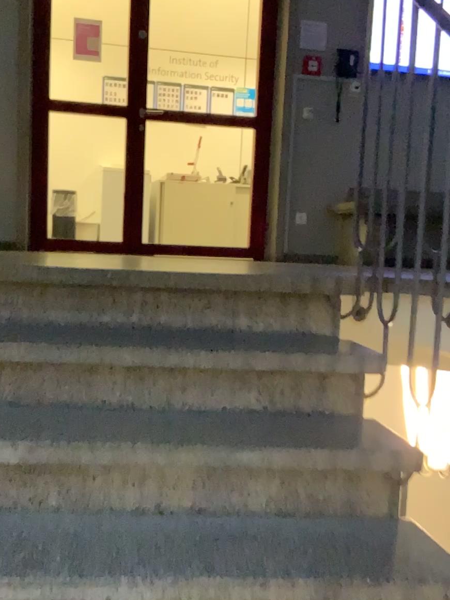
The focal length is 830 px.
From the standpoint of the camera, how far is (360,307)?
242cm

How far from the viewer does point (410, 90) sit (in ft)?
7.68

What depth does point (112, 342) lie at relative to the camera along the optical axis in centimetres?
203

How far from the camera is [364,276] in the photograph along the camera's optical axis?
2378mm

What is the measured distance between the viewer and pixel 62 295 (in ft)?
7.47

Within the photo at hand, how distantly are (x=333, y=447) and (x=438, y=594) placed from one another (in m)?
0.44

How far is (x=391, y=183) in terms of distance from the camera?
235 cm

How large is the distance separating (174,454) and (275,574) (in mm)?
377

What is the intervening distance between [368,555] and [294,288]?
923 mm

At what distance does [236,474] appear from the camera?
1777 millimetres

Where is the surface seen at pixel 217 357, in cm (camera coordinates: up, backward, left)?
(-14, -205, 2)

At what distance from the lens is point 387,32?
2345mm

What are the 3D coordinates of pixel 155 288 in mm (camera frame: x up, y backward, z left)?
(33, -2317, 195)

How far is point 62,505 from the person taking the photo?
5.69ft

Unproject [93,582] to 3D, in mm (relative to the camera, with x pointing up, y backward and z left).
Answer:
(-491, -1412, 228)
